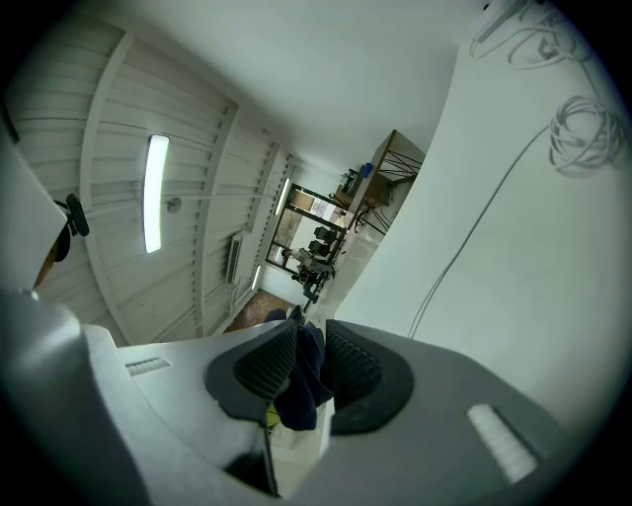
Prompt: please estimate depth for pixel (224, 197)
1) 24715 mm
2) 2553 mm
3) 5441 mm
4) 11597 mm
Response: 2

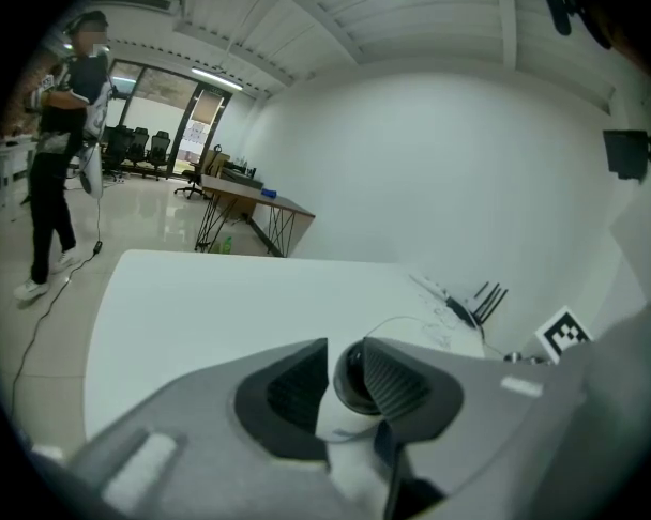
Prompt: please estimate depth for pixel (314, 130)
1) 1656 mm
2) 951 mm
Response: 1

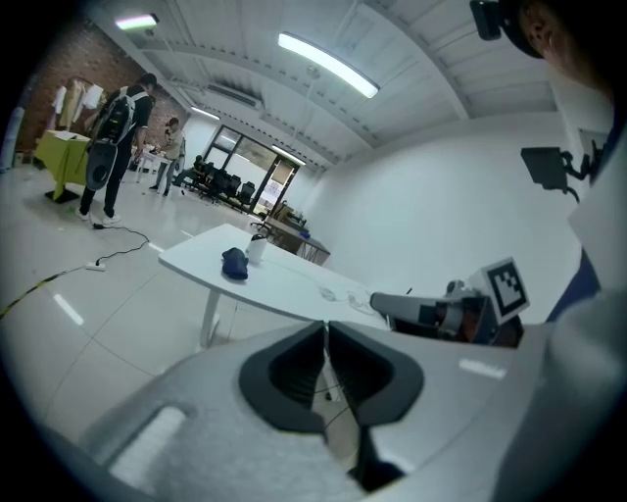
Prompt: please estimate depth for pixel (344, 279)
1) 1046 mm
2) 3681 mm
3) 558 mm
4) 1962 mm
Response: 1

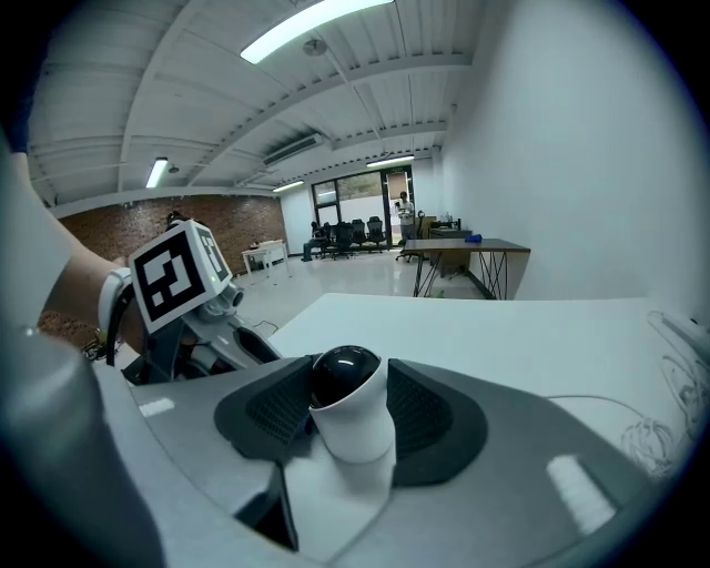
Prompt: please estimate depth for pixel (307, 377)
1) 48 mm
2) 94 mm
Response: 2

